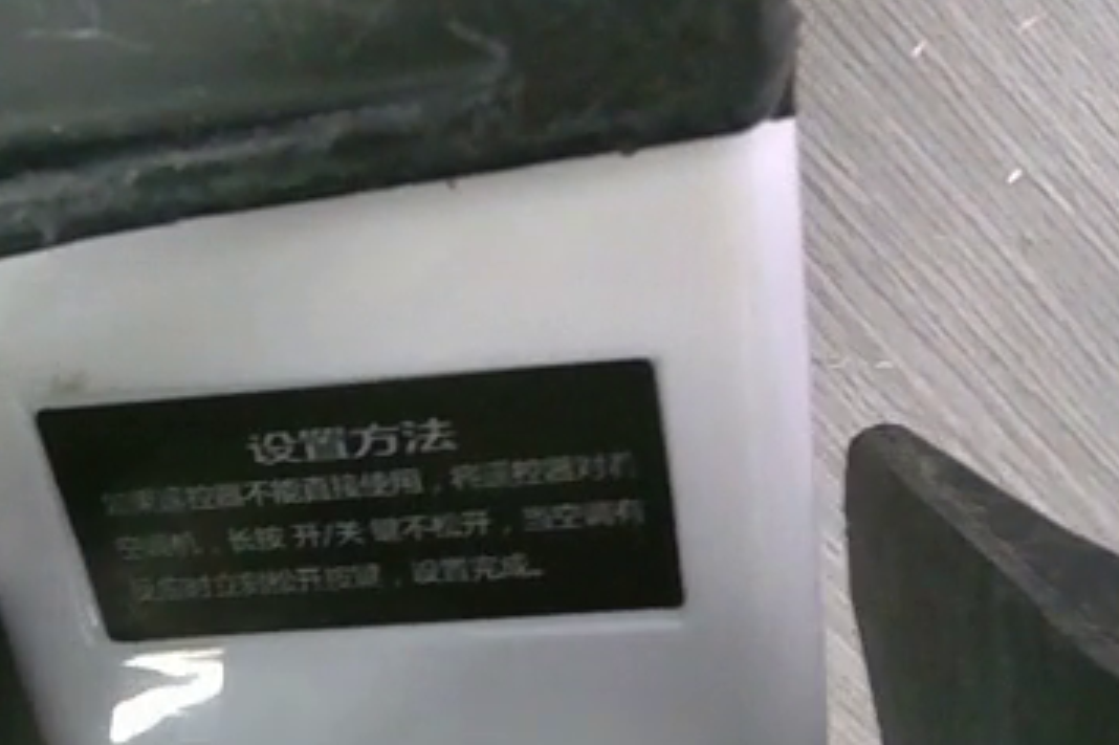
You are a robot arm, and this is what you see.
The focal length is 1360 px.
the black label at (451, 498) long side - 3.6 centimeters.
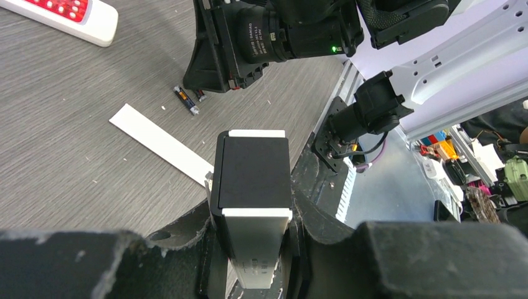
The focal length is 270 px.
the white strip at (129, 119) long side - 11.5 centimeters.
